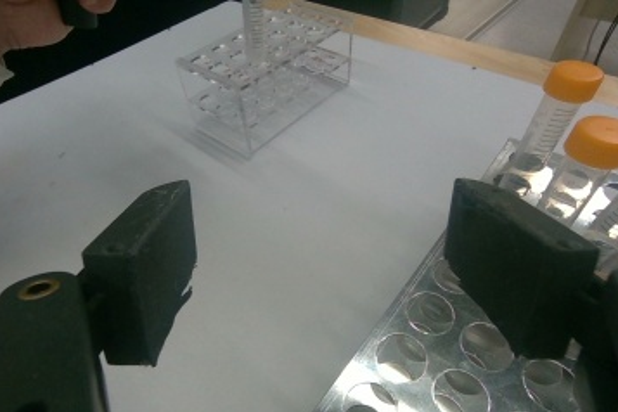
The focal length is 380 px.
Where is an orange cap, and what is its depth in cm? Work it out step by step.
Pixel: (573, 82)
Edges: (551, 70), (594, 91)
Size in the image = √((594 − 551)² + (91 − 70)²) = 48 px
True size ≈ 2.0 cm
Depth = focal length × true size ÷ size in the image = 380 × 2.0 ÷ 48 = 15.8 cm
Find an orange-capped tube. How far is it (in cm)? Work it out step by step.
Pixel: (603, 139)
Edges: (565, 151), (605, 181)
Size in the image = √((605 − 565)² + (181 − 151)²) = 50 px
True size ≈ 1.9 cm
Depth = focal length × true size ÷ size in the image = 380 × 1.9 ÷ 50 = 14.4 cm
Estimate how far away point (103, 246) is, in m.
0.071
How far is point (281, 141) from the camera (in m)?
0.355
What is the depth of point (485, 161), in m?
0.317
